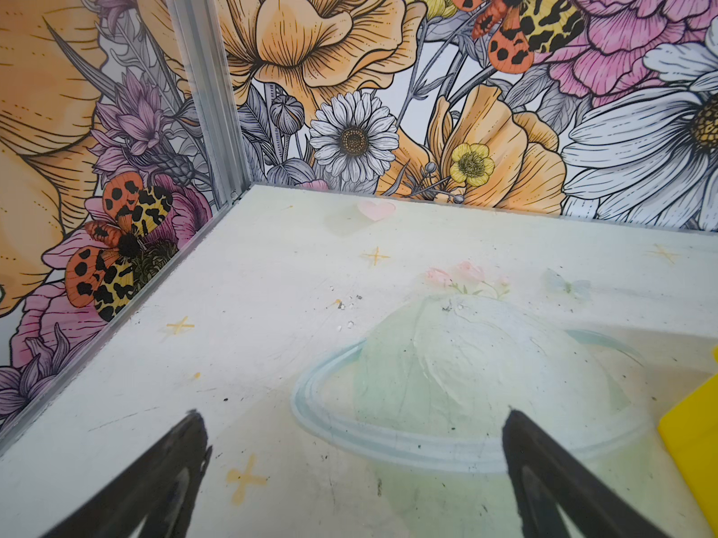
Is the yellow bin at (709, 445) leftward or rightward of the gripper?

Right.

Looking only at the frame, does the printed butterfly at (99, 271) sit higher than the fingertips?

Yes.

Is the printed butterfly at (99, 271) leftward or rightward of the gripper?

Left.

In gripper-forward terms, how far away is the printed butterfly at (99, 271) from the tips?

Approximately 20.8 centimeters.

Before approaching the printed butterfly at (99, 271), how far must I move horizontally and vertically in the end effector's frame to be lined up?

Left by 25.6 centimeters, down by 5.8 centimeters.

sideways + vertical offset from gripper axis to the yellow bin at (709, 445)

Right by 19.4 centimeters, down by 7.1 centimeters.

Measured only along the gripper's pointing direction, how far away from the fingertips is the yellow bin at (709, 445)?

Approximately 4.2 centimeters.

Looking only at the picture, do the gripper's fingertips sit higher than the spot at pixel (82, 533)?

Yes.

